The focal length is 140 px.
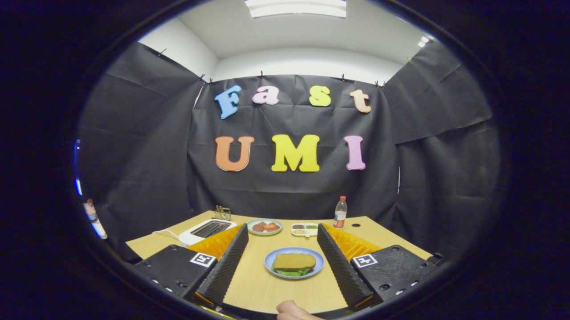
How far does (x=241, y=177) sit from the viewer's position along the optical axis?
3.358ft

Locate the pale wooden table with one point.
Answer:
(267, 288)

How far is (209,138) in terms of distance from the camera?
3.389ft

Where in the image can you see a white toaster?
[207, 230]

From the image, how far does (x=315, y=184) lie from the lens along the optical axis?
1030 mm

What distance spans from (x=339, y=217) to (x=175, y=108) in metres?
1.46

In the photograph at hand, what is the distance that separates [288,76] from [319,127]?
0.65 meters

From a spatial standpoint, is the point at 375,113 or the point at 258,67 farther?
the point at 258,67

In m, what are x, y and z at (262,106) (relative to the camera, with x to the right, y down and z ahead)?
(-0.215, -0.536, 1.080)

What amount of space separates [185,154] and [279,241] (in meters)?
1.03

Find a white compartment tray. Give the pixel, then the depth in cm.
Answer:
(304,229), 69.1 cm

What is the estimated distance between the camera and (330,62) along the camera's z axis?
1190mm

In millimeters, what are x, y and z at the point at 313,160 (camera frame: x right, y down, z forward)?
(181, -26, 1052)

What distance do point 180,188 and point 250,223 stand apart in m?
0.69

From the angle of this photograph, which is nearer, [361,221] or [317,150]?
[361,221]

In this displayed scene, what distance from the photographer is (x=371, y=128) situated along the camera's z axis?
3.345 ft

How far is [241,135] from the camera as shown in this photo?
105.9cm

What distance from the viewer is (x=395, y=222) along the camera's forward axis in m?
0.86

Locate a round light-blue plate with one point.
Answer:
[270,266]

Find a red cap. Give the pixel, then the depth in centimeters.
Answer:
(343,198), 68.4 centimeters

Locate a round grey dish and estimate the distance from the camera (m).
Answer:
[264,226], 0.693 m

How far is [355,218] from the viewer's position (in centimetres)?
83.2

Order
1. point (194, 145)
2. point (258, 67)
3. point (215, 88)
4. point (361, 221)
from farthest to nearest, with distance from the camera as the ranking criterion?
point (258, 67) > point (215, 88) > point (194, 145) > point (361, 221)
